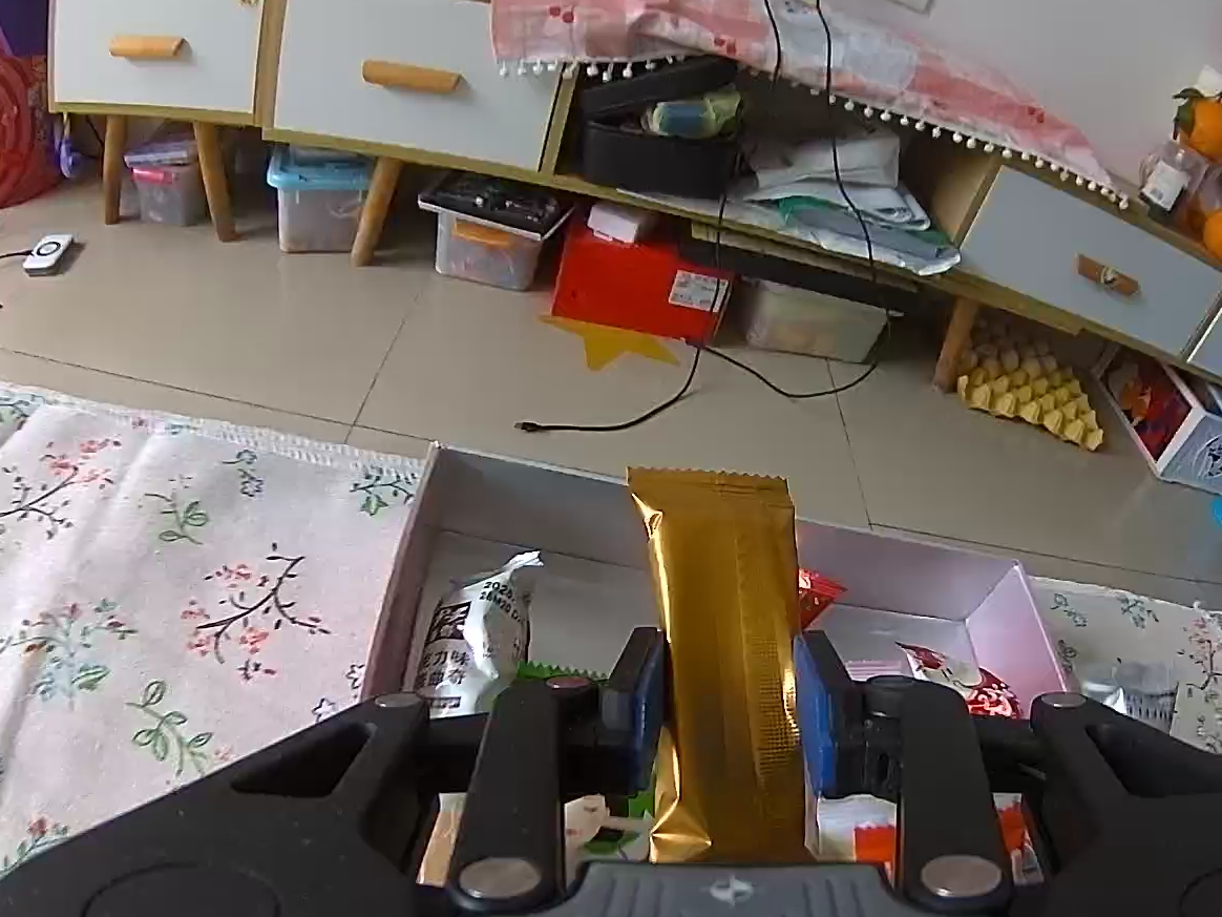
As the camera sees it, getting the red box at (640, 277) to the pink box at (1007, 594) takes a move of 23.9 cm to the right, 30.4 cm down and 66.8 cm back.
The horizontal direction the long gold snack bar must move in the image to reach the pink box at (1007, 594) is right.
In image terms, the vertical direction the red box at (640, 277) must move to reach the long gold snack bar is down.
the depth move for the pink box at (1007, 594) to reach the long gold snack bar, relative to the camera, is closer
